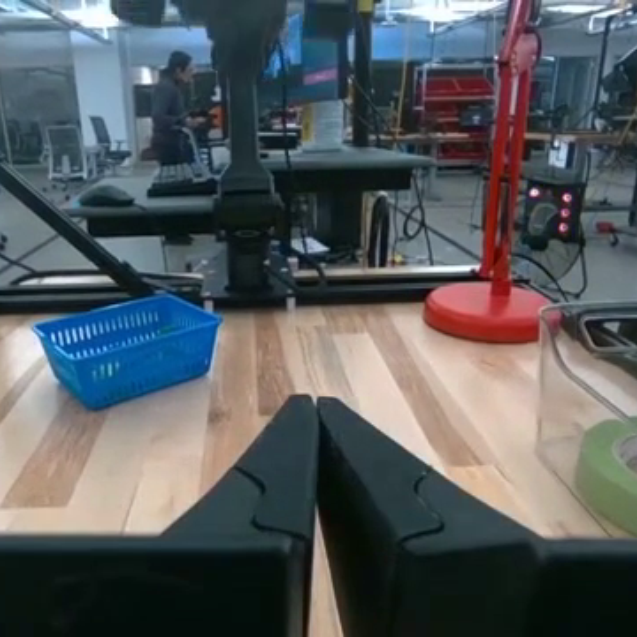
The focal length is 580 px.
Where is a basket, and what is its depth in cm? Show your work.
Position in the image: (131, 347)
Edge pixels: (54, 369), (216, 330)
Size in the image = √((216 - 54)² + (369 - 330)²) = 167 px
True size ≈ 15.2 cm
Depth = focal length · true size / size in the image = 580 · 15.2 / 167 = 52.8 cm
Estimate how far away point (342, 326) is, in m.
0.685
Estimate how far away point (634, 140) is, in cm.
375.6
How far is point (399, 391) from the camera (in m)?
0.525
